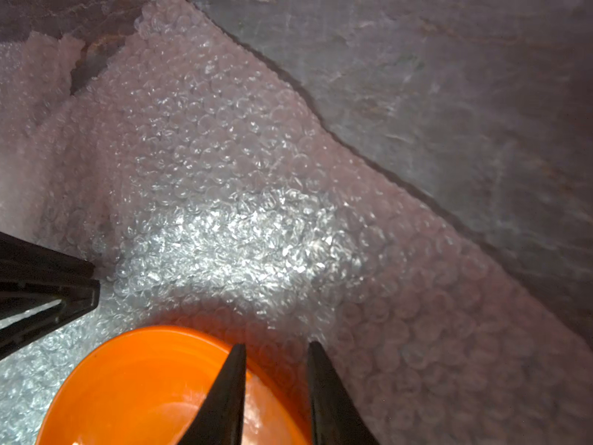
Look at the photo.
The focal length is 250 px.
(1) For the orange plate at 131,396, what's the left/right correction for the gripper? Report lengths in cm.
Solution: Left 7.1 centimeters.
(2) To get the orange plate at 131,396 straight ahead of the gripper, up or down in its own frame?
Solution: Down.
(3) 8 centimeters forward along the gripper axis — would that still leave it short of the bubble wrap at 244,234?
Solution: No.
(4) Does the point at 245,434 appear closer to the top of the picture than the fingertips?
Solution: No.
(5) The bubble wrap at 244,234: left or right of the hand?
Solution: Left.
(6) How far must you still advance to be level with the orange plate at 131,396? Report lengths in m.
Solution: 0.010 meters.
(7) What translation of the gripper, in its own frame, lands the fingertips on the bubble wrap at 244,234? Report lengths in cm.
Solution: Left 1.6 centimeters, up 2.5 centimeters, forward 4.7 centimeters.
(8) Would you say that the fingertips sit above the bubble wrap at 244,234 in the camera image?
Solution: No.
